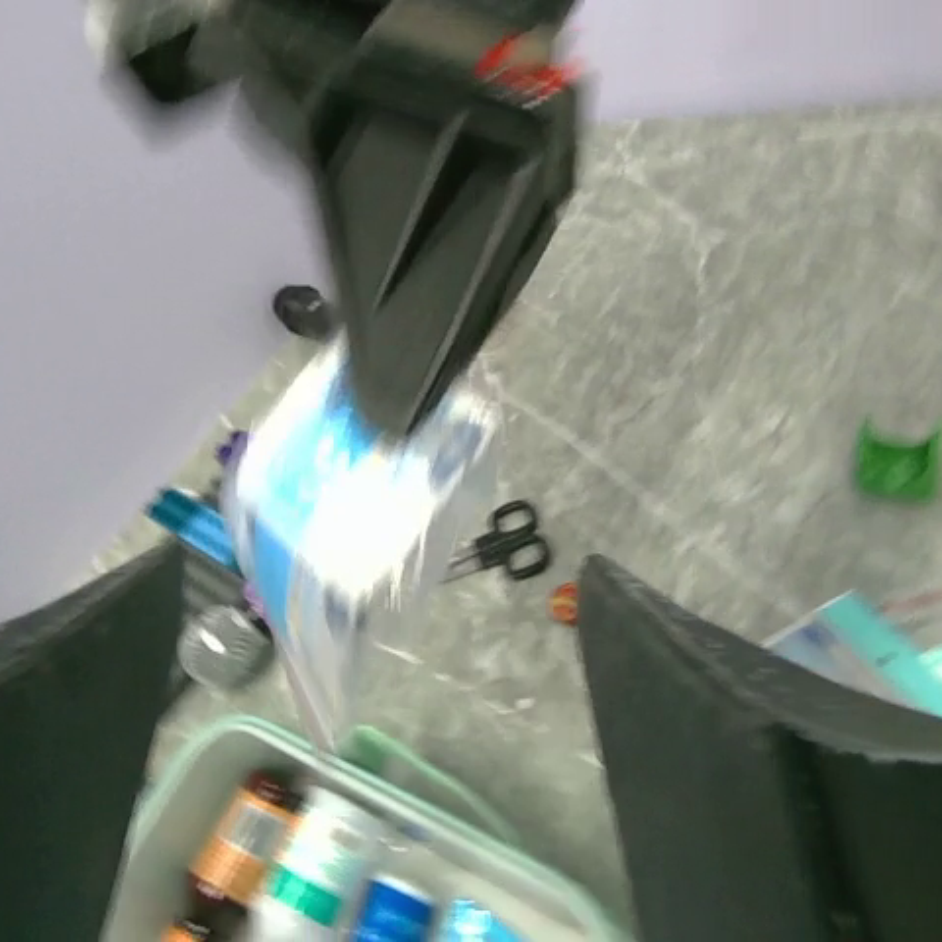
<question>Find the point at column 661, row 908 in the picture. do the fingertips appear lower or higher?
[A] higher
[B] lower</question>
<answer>A</answer>
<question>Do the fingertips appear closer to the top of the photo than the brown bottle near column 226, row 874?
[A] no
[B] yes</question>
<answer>B</answer>
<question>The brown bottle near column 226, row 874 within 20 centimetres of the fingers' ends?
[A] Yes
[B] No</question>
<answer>B</answer>
